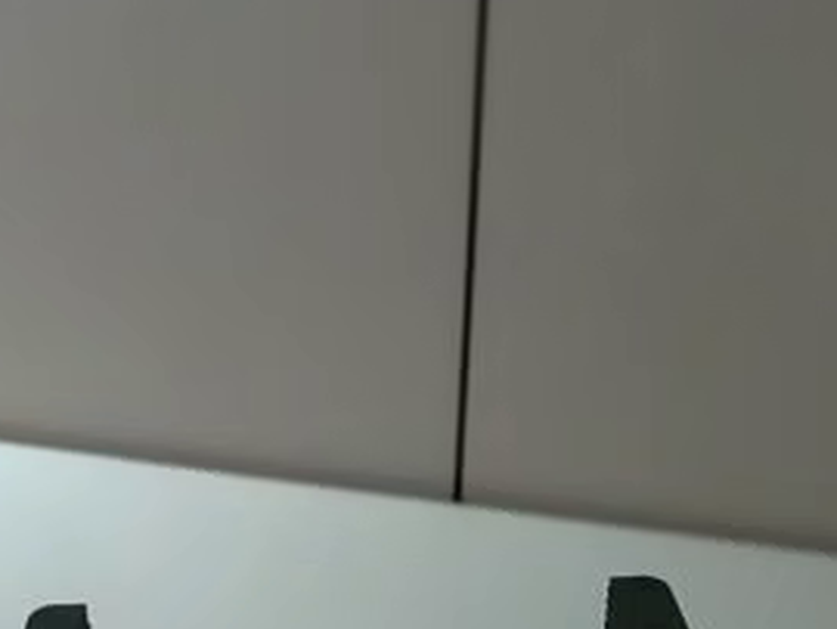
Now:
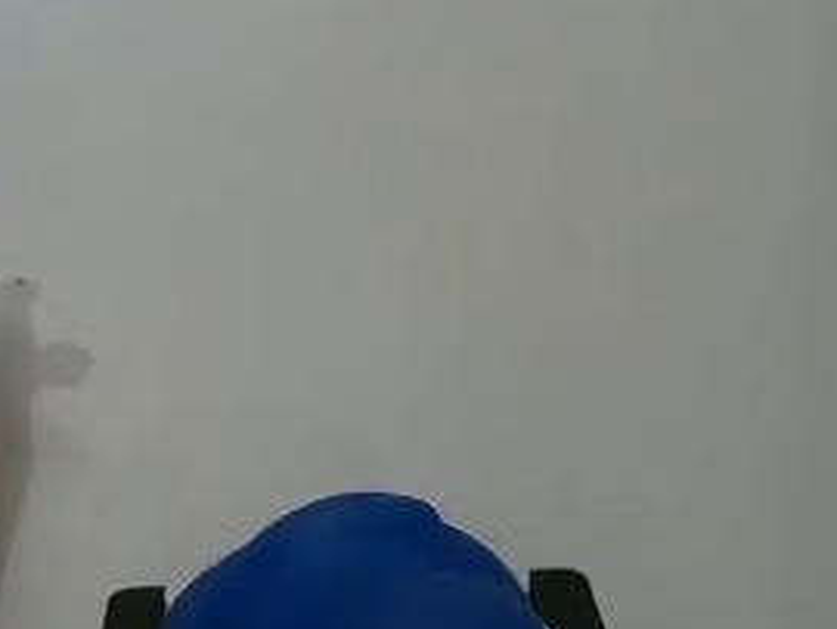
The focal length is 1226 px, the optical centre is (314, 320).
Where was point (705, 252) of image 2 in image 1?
out of view
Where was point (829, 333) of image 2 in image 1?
out of view
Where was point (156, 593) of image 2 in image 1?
out of view
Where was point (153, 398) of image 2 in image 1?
out of view
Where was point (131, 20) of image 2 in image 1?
out of view
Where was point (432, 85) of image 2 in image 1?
out of view
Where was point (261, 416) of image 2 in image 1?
out of view
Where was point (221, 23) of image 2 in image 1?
out of view
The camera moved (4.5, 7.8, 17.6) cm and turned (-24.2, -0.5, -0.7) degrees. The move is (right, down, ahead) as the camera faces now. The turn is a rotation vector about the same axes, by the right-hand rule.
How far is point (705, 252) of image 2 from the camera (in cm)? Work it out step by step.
Same point in image 1: out of view, so can't triangulate
Depth ~ 22.3 cm
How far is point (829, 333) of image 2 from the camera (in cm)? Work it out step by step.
Same point in image 1: out of view, so can't triangulate
Depth ~ 21.2 cm
